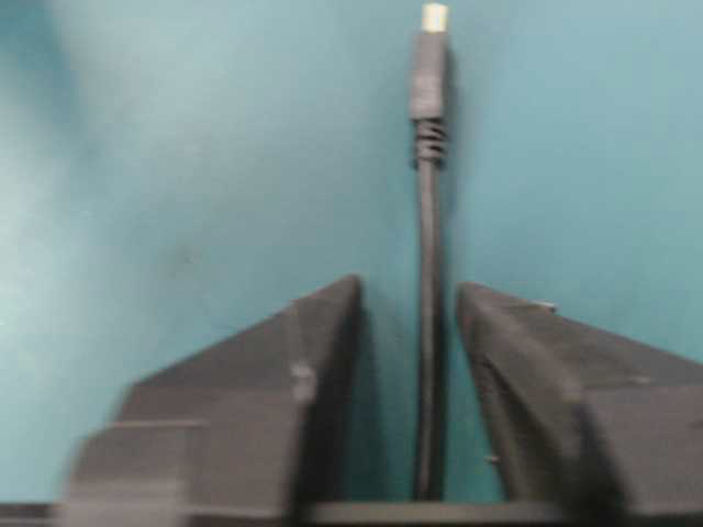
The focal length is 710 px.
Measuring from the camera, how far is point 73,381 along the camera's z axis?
0.440ft

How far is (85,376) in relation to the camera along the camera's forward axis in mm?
135

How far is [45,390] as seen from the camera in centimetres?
13.3
